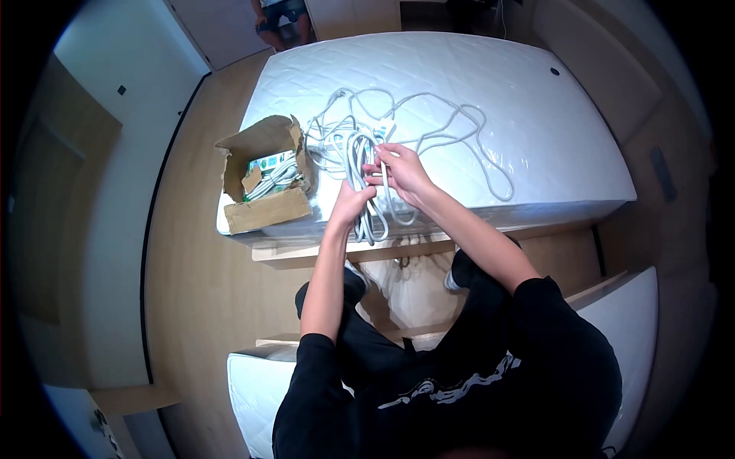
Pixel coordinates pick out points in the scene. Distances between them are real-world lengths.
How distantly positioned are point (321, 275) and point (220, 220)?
1.986ft

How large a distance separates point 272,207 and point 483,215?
610 mm

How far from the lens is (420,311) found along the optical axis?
0.996 metres

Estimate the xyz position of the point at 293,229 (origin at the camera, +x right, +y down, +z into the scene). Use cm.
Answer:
(-23.1, 0.5, 72.8)

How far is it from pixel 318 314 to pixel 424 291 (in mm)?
756

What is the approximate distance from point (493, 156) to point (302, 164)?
608 millimetres

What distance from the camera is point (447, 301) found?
98.5 centimetres

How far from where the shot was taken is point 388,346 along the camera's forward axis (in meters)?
0.502

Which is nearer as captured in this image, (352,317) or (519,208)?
(352,317)

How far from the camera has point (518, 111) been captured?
0.706 meters

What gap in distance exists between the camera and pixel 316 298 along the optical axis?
0.388 metres

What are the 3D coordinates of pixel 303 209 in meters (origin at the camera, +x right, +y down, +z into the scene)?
(-0.167, -0.050, 0.618)

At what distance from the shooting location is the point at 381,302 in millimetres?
1046

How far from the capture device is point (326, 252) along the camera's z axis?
403mm

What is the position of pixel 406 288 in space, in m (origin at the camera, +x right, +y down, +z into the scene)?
(0.188, 0.280, 1.056)

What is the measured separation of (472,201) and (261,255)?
82.7 cm

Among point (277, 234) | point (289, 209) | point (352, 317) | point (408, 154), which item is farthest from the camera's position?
point (277, 234)

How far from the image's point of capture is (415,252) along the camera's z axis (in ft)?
3.601

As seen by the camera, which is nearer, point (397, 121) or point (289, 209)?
point (289, 209)

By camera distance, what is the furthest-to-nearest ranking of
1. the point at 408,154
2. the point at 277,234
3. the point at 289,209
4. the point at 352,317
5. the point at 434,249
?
the point at 434,249, the point at 277,234, the point at 289,209, the point at 352,317, the point at 408,154

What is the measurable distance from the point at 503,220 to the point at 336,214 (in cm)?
52.6

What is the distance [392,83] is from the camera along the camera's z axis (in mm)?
813
